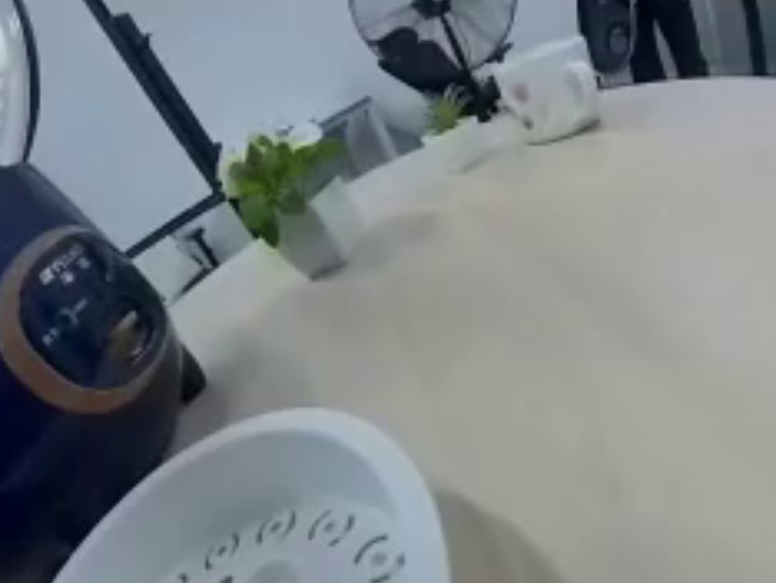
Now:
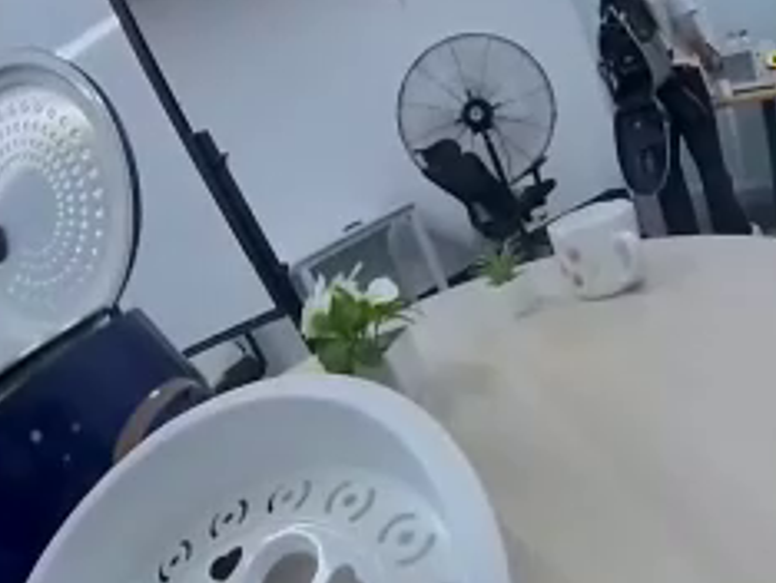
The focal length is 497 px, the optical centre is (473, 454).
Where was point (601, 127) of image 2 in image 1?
[565, 5]
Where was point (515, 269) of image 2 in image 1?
[460, 119]
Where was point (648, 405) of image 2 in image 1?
[598, 224]
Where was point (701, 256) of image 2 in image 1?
[673, 99]
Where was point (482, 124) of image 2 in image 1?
[440, 7]
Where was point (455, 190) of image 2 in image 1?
[414, 81]
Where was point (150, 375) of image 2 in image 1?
[35, 225]
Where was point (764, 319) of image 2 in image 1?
[730, 141]
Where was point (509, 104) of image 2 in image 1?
out of view
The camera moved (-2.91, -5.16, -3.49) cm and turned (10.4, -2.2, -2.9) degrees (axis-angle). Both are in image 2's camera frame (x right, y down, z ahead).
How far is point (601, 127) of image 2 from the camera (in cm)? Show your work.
Same point in image 1: (565, 5)
Lens distortion: too large to triangulate
Depth: about 369.4 cm
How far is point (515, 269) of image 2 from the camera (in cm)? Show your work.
Same point in image 1: (460, 119)
Lens distortion: too large to triangulate
Depth: about 56.9 cm
